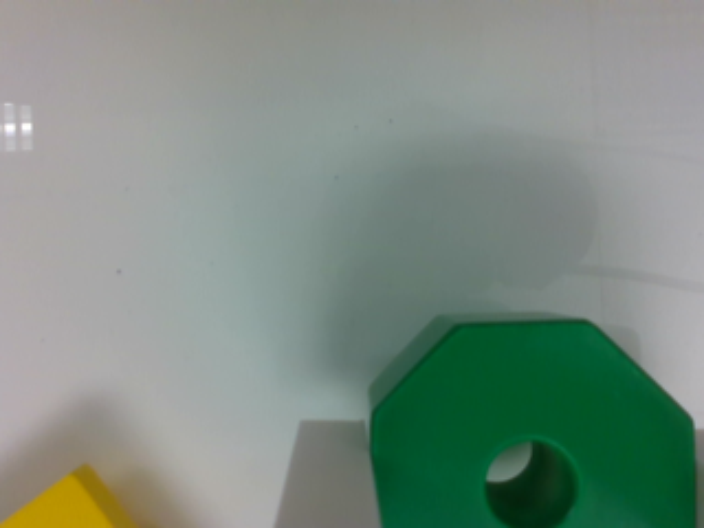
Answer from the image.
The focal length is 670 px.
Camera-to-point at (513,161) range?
17.4 centimetres

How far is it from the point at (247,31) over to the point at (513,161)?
7.6 centimetres

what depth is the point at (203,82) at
17.4 centimetres

